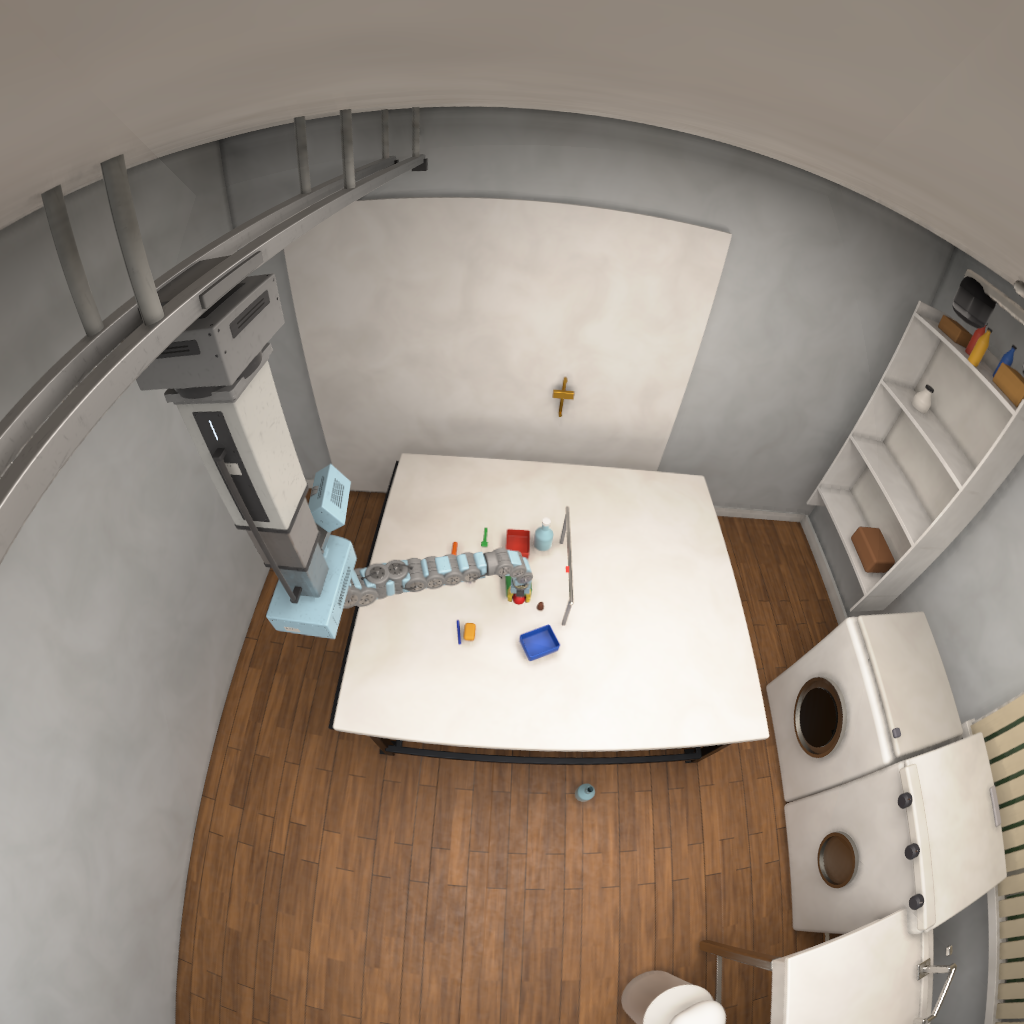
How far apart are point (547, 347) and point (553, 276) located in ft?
1.451

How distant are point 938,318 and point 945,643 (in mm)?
1959

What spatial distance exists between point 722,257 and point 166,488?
3.080m

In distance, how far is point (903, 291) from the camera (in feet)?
6.567

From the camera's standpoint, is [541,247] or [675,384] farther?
[675,384]

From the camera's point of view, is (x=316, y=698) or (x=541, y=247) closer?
(x=541, y=247)

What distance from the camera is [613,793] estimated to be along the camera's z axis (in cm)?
222.9

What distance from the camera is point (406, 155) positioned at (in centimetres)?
178.9

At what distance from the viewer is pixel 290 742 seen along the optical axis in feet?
7.485

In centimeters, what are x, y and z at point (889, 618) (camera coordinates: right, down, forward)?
(202.3, 57.1, 188.9)

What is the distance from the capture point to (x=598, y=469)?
283.6 cm

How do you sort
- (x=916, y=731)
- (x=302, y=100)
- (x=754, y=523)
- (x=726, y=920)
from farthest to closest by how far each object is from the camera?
(x=754, y=523) > (x=726, y=920) > (x=916, y=731) > (x=302, y=100)

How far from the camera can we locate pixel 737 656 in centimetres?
203.2

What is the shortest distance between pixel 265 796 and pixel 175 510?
164.6 centimetres

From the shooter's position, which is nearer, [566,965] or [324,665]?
[566,965]

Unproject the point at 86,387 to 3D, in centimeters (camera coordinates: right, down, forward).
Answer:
(-49.0, -14.3, 36.6)

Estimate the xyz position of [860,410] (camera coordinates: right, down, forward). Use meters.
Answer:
(2.584, -0.752, 2.740)

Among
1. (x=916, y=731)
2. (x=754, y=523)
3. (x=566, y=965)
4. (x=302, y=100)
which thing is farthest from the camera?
(x=754, y=523)

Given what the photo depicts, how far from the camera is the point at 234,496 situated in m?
0.864

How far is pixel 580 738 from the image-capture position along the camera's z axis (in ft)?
5.801

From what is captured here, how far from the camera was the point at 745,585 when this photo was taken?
3200mm

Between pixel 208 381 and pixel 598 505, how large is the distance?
2239 millimetres

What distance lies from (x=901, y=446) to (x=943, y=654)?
137.7 centimetres
